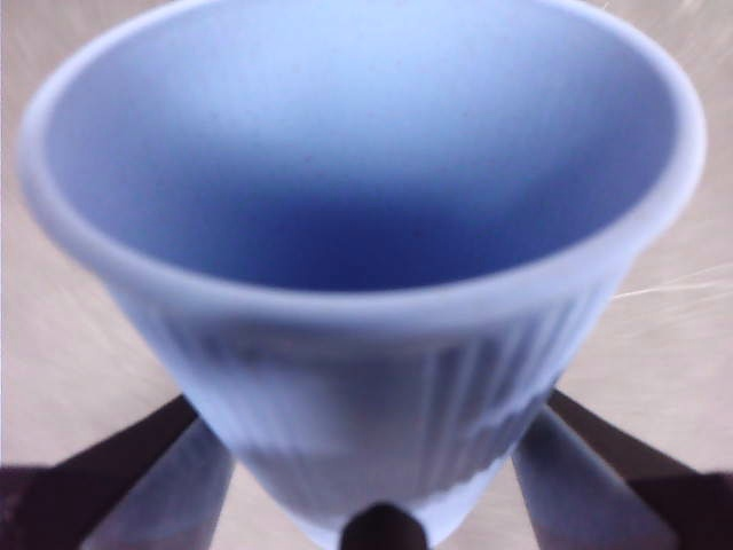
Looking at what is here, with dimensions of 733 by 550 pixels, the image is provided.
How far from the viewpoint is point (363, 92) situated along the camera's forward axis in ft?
0.410

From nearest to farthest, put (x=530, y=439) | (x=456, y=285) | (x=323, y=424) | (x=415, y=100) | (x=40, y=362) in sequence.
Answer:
1. (x=323, y=424)
2. (x=530, y=439)
3. (x=415, y=100)
4. (x=456, y=285)
5. (x=40, y=362)

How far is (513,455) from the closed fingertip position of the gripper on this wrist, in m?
0.038

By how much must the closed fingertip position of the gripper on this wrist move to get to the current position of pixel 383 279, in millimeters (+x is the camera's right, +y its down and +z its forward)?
(2, -24, 21)

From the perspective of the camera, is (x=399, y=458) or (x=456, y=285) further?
(x=456, y=285)

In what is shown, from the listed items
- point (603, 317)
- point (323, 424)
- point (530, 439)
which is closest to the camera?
point (323, 424)

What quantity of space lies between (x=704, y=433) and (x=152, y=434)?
41.1 centimetres

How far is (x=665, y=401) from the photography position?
34.9cm

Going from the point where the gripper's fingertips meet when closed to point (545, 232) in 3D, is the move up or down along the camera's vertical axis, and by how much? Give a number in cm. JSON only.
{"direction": "up", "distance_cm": 3.6}

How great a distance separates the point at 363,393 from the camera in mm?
74

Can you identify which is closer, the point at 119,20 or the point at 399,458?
the point at 399,458

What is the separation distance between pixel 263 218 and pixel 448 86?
0.055 m

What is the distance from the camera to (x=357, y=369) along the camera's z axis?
0.071 meters

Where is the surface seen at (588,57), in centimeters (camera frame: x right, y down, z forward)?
(4.5, -4.6, 11.0)

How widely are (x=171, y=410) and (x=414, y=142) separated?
83 millimetres

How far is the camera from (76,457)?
73 mm

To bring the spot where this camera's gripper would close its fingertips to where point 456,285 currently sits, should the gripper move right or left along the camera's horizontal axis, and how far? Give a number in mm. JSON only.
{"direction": "right", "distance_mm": 23}

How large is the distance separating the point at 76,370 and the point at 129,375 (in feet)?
0.057

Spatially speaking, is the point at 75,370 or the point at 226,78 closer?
the point at 226,78

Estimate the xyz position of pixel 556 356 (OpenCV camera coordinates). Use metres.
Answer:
(0.030, 0.014, 0.087)

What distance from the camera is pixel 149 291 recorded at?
0.242 feet

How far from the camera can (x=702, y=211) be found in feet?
1.137

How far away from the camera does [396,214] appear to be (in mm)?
143

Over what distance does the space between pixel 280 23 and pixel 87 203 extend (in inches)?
2.21

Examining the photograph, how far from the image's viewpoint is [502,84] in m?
0.119

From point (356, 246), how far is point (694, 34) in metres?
0.310

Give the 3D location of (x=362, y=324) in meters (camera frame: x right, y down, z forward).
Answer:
(-0.002, 0.007, 0.067)
